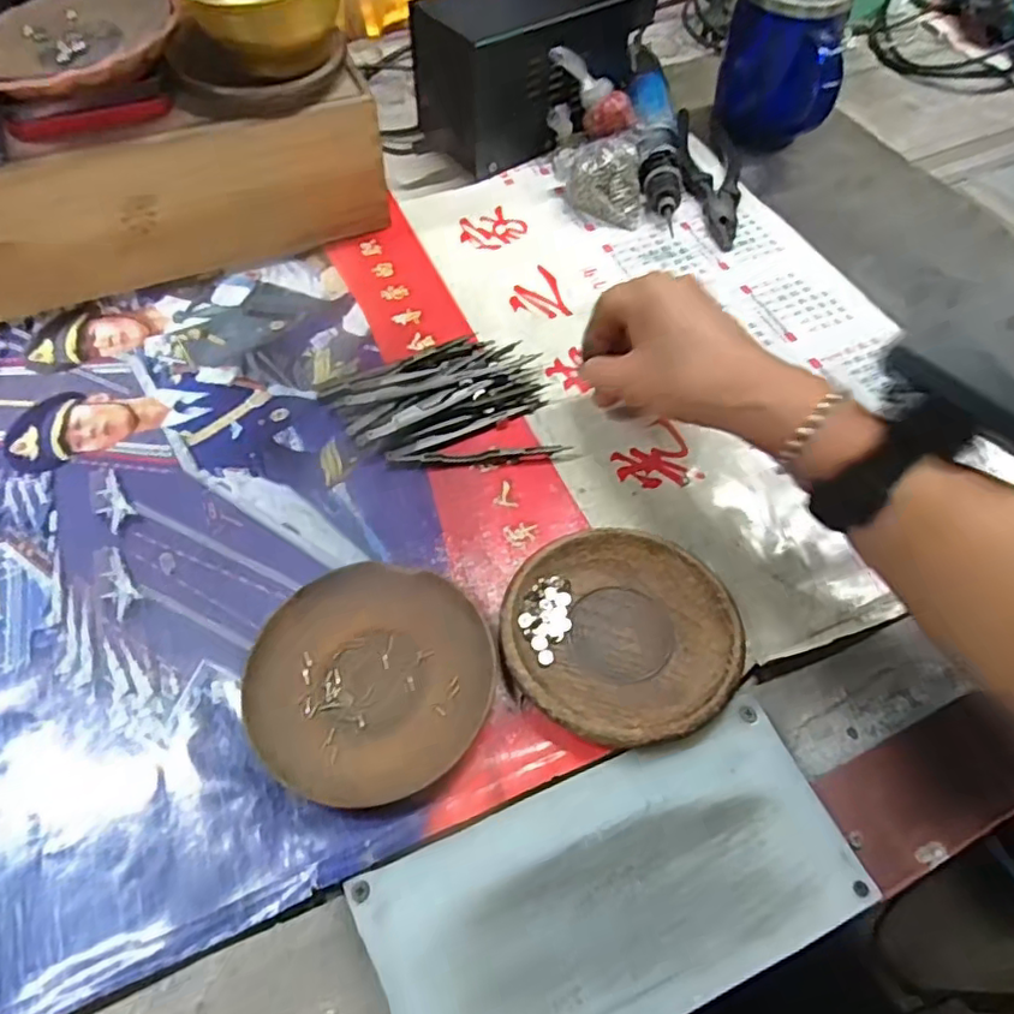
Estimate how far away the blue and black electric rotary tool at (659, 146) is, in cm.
58.3
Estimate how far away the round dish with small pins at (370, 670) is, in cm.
32.6
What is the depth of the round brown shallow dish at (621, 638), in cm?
33.8
